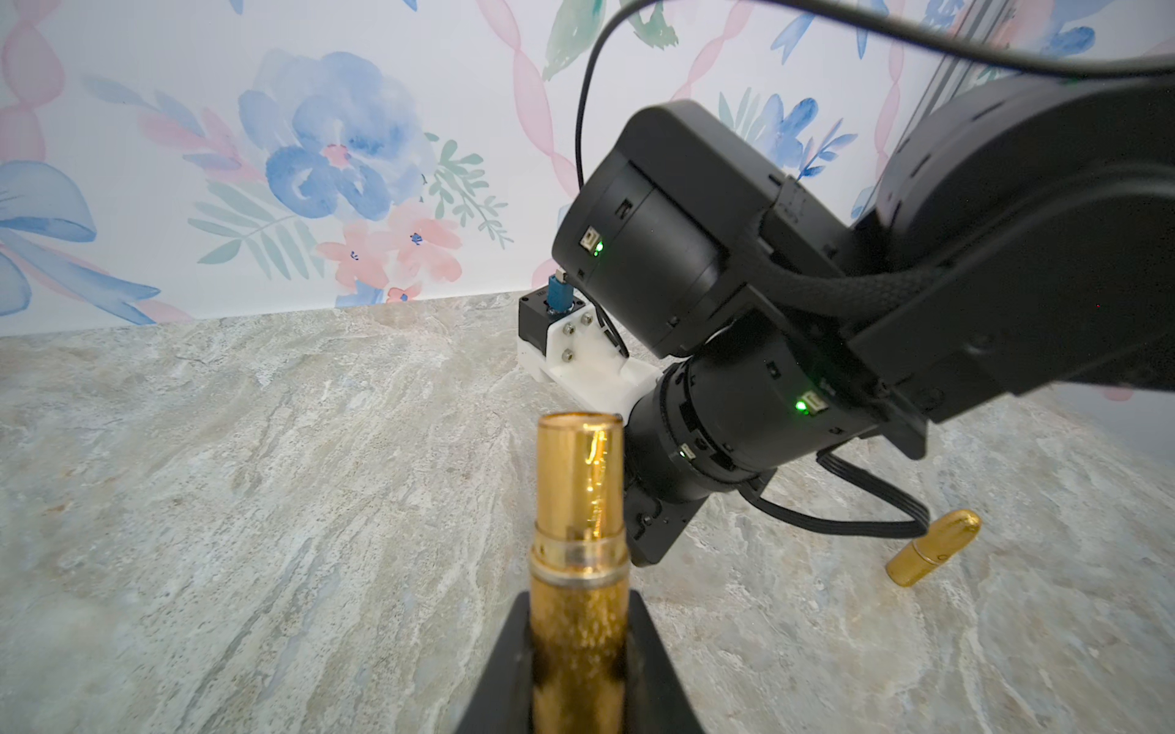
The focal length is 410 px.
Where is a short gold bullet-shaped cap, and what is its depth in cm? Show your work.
Location: (952, 531)
Endpoints: (893, 580), (974, 513)
Span in pixels = √((974 − 893)² + (580 − 513)²) = 105 px
Actual span ≈ 7.1 cm
Depth = focal length × actual span ÷ span in pixels = 410 × 7.1 ÷ 105 = 27.7 cm
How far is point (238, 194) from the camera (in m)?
0.379
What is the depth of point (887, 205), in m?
0.126
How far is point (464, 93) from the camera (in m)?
0.400
